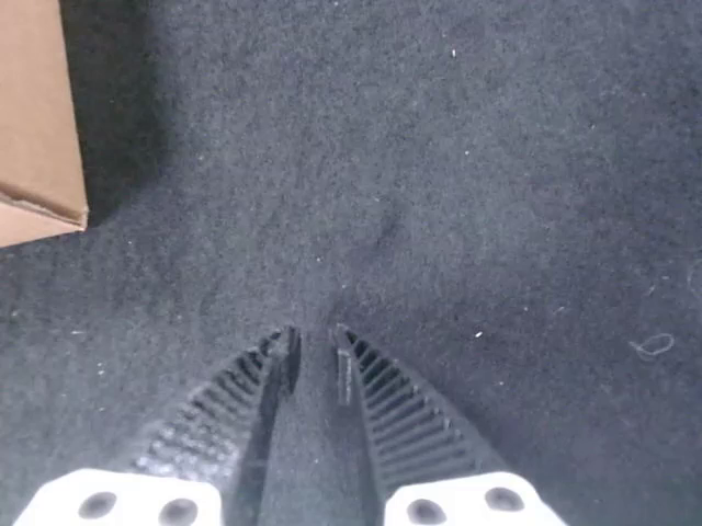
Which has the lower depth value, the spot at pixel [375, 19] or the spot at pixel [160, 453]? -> the spot at pixel [160, 453]
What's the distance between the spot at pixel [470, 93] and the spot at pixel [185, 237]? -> around 10.3 centimeters
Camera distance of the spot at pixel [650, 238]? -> around 15.3 centimeters
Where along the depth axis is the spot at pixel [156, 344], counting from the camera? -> around 15.6 centimeters
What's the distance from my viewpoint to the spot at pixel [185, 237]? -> around 16.2 centimeters
